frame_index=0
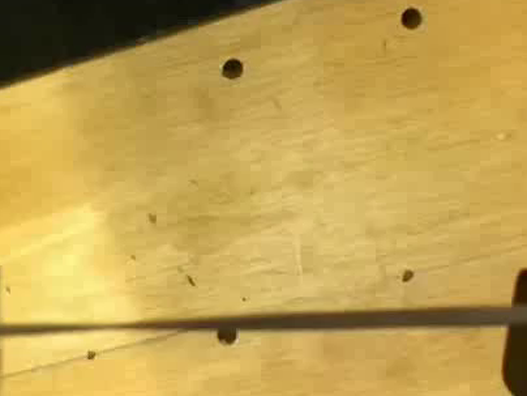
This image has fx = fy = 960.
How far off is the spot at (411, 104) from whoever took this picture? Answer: Somewhere near 46.0 centimetres.
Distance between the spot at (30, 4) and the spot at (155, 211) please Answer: They're about 98.8 centimetres apart.
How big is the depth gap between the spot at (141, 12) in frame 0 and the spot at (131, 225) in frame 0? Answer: Around 90.7 centimetres deeper.
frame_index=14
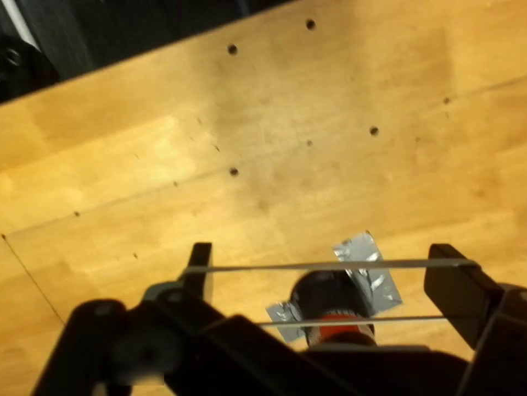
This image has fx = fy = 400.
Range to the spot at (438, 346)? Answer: Roughly 59.3 centimetres.
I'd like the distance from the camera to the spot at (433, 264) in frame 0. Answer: I'd estimate 48.5 centimetres.
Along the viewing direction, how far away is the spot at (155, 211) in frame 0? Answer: Roughly 47.2 centimetres from the viewpoint.
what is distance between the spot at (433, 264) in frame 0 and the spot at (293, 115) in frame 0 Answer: Just about 10.0 centimetres.
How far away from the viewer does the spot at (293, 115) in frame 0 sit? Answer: Roughly 45.9 centimetres from the viewpoint.
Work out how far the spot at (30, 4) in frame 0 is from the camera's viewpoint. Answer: Depth: 137.1 centimetres.
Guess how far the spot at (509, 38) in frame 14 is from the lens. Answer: It's about 41.3 centimetres away.
